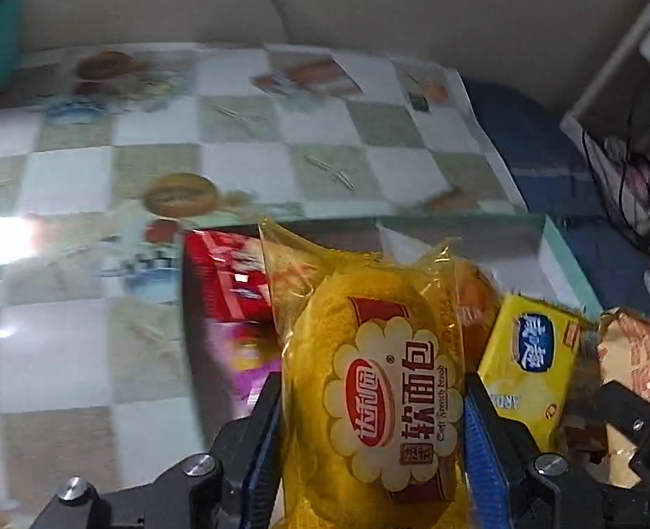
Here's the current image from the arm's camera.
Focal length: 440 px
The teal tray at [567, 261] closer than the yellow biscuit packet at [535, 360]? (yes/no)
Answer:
No.
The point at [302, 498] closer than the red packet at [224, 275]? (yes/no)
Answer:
Yes.
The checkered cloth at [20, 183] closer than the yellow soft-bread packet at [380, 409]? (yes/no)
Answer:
No.
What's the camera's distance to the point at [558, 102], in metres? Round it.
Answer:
0.58 m.
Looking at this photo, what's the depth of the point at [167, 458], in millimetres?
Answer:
188 mm.
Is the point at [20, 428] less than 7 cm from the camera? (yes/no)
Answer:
No.
